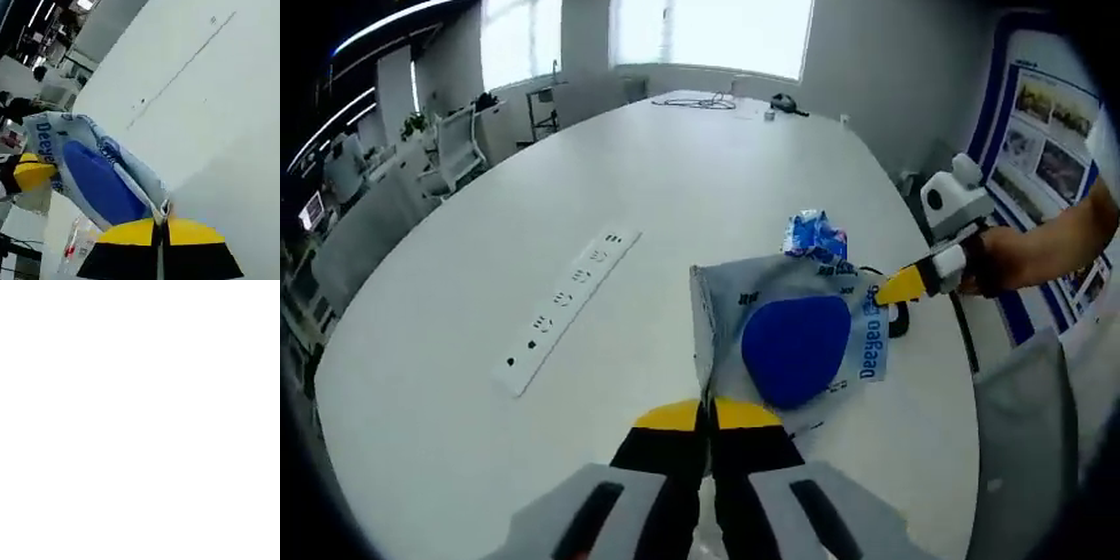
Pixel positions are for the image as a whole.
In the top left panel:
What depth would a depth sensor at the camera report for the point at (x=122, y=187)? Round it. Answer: 14 centimeters
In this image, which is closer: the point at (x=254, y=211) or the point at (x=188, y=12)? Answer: The point at (x=254, y=211)
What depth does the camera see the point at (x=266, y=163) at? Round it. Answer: 19 centimeters
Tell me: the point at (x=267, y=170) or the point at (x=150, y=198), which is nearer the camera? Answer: The point at (x=150, y=198)
